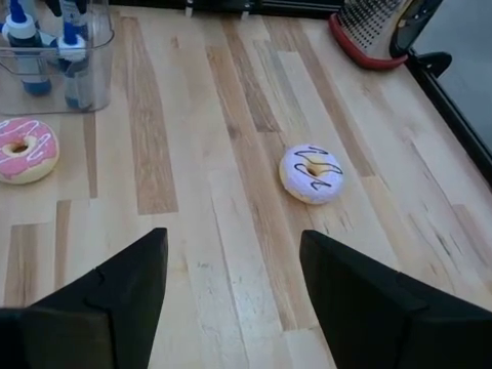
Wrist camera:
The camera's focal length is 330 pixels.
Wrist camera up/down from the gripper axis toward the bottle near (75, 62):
up
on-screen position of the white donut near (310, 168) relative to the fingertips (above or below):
above
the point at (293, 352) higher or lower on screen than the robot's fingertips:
lower
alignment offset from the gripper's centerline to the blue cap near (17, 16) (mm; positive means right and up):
(-216, 104)
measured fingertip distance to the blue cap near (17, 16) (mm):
389
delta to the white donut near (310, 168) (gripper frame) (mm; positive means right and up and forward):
(126, -73, 317)
